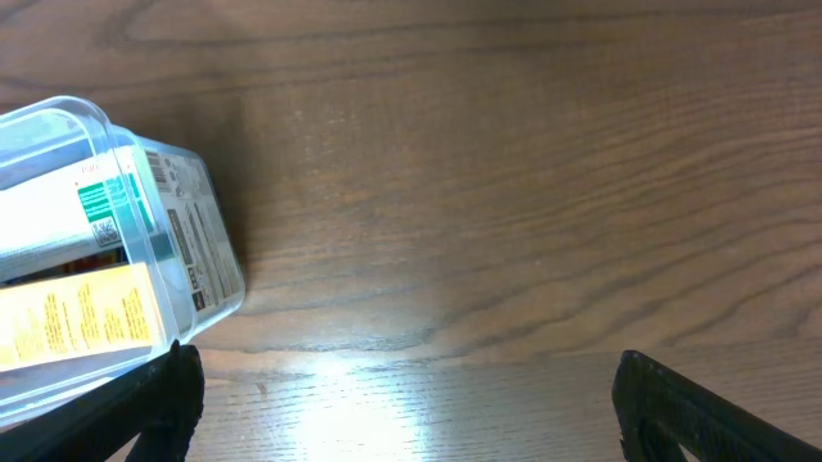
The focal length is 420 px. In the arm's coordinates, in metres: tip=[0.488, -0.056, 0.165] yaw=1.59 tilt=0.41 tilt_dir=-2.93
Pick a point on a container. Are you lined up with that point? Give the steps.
Container: pixel (107, 191)
Where the gripper would land: (431, 278)
Error right in the picture ≈ -0.144 m
Error up in the picture ≈ 0.049 m
Picture right, in the arm's axes = (cos(yaw), sin(yaw)) = (cos(1.59), sin(1.59)) = (-0.019, 1.000)
Picture up, in the arm's axes = (-sin(yaw), cos(yaw)) = (-1.000, -0.019)
Move = error right * picture right + error up * picture up = -0.144 * (-0.019, 1.000) + 0.049 * (-1.000, -0.019) = (-0.046, -0.145) m
Goal = tip + move = (0.488, -0.056) + (-0.046, -0.145) = (0.442, -0.201) m
Length of the move = sqrt((-0.046)^2 + (-0.145)^2) = 0.152 m
Lined up (within 0.02 m)? 0.152 >= 0.02, so no
